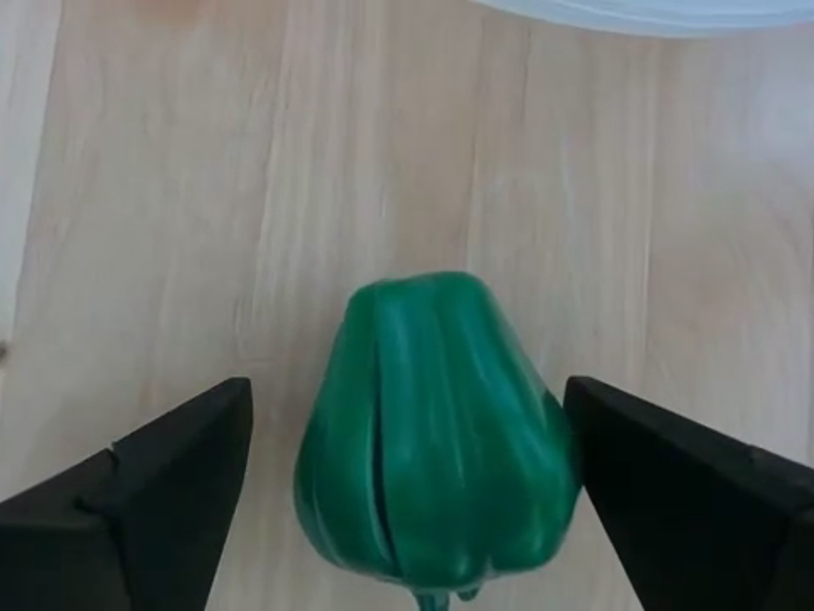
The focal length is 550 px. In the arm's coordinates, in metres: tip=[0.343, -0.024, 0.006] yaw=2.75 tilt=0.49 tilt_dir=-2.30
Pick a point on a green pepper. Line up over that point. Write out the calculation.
Green pepper: pixel (436, 472)
Spot straight below the gripper: (414, 406)
Offset right in the image: about -0.003 m
Offset up in the image: about -0.009 m
Image right, in the arm's axes = (cos(yaw), sin(yaw)) = (cos(2.75), sin(2.75)) = (-0.924, 0.382)
Image up, in the arm's axes = (-sin(yaw), cos(yaw)) = (-0.382, -0.924)
Move = offset right * image right + offset up * image up = -0.003 * (-0.924, 0.382) + (-0.009) * (-0.382, -0.924) = (0.006, 0.007) m
Goal = tip + move = (0.343, -0.024) + (0.006, 0.007) = (0.349, -0.017) m
Length of the move = sqrt(0.006^2 + 0.007^2) = 0.009 m
Lined up already (within 0.02 m)? 0.009 < 0.02, so yes
